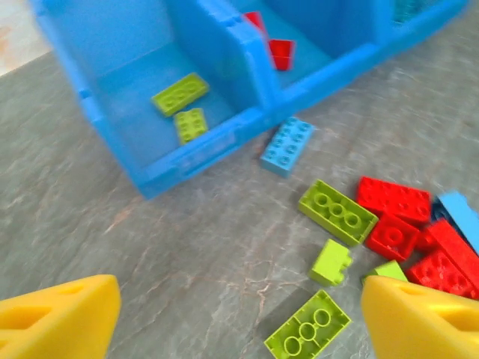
As seen from the camera, a string stretched from the gripper to the green lego located at column 307, row 332 would run in which direction, right or left?
right
Camera's-eye view: which sideways move, right or left, would carry the gripper clear of the green lego located at column 307, row 332?
left
